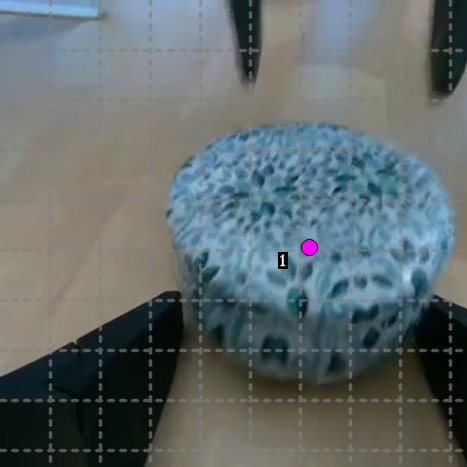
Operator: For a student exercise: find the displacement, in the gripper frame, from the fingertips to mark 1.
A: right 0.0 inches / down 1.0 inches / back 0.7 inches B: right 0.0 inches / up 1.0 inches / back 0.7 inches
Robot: B
